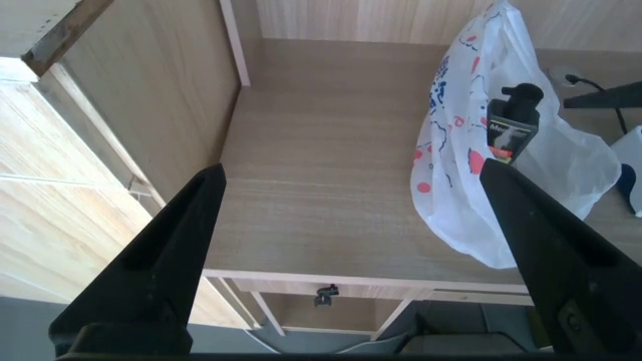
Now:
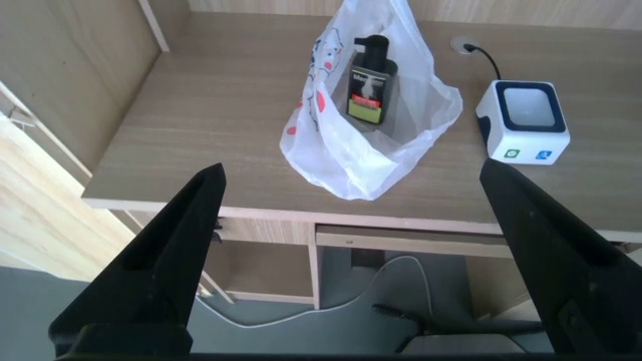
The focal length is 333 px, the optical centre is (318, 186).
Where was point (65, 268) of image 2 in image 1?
hidden
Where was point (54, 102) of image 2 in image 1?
[164, 163]
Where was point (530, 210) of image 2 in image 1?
on the gripper
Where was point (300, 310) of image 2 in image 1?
[355, 342]
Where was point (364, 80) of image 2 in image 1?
[503, 131]
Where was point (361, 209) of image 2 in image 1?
[510, 278]
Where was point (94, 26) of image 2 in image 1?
[196, 70]
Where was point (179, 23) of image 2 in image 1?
[256, 53]
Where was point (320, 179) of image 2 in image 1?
[468, 247]
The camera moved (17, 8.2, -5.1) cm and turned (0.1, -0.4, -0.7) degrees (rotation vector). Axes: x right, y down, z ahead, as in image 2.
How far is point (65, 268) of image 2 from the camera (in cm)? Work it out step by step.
Match in image 1: hidden, so can't triangulate
Estimated depth ≈ 94.4 cm
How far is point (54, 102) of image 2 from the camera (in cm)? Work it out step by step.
Match in image 1: (164, 163)
Lens distortion: small
Corrected for the turn = (164, 163) rotated by (-0.1, 0.4, 0.7) degrees = (167, 162)
Shift in x = 167 − 54 = 113 px
Pixels from centre = 167 − 318 = -151 px
Depth = (focal length × move right − pixels from centre × move ahead) ÷ shift = (333 × 17 − (-151) × (-5.1)) ÷ 113 = (5661 − 770.1) ÷ 113 = 4890.9 ÷ 113 = 43.3 cm
